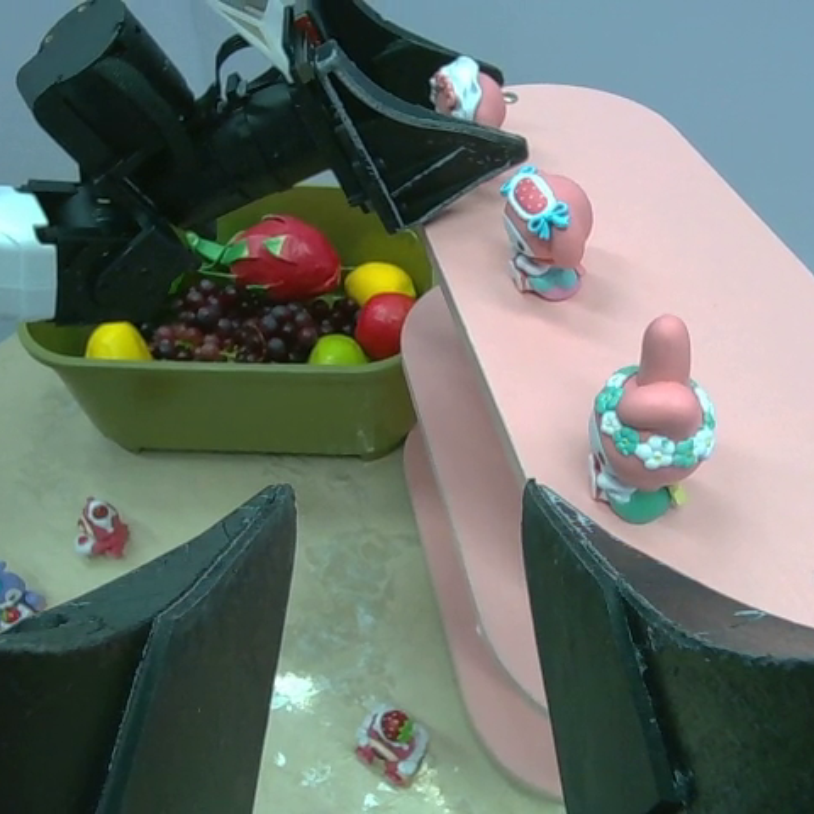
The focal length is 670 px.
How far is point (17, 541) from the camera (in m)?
0.638
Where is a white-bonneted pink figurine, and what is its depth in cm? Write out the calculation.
Pixel: (468, 94)
Edge pixels: (431, 78), (505, 100)
Span in pixels = √((505 − 431)² + (100 − 78)²) = 77 px
Actual span ≈ 4.3 cm
Distance from the camera = focal length × actual span / span in pixels = 670 × 4.3 / 77 = 37.4 cm
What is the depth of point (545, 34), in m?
0.631
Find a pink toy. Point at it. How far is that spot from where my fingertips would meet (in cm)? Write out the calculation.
Where the fingertips would meet: pixel (405, 497), depth ≈ 14.9 cm
Pink toy: pixel (546, 207), depth ≈ 29.0 cm
Forward = object depth − fingertip depth = 29.0 − 14.9 = 14.1 cm
Right of the fingertips ≈ 6.0 cm
Down from the fingertips ≈ -10.9 cm
Straight-line distance = √(forward² + right² + down²) = √(14.1² + 6.0² + (-10.9)²) = 18.8 cm
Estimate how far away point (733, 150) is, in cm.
60.6
